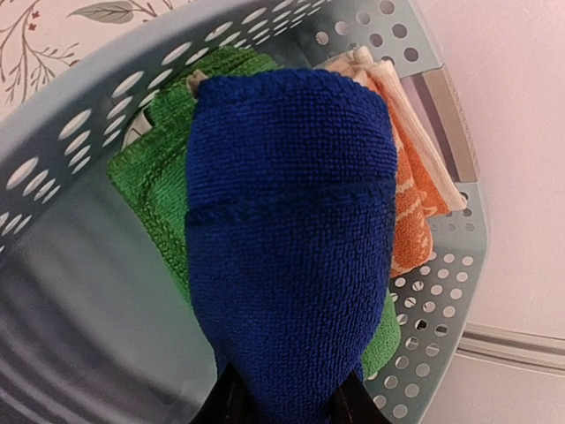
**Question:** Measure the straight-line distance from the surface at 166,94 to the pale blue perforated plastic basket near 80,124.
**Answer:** 3.2cm

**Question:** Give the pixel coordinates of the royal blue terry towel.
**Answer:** 291,248

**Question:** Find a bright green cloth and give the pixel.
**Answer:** 151,177

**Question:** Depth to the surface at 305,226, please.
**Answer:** 5.8cm

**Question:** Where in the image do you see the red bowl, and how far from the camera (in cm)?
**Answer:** Not found

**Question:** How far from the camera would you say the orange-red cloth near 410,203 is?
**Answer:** 13.7cm

